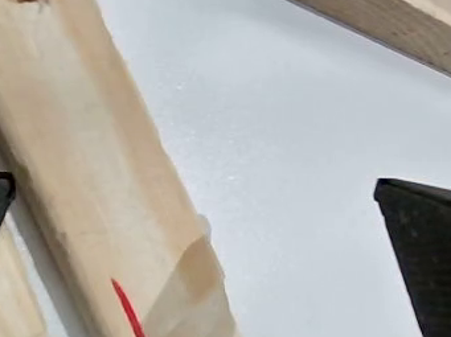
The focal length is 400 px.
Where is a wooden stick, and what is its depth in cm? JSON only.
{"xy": [122, 227], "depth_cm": 11.0}
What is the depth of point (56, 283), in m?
0.115
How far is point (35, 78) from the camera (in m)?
0.106
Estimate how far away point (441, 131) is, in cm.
20.9
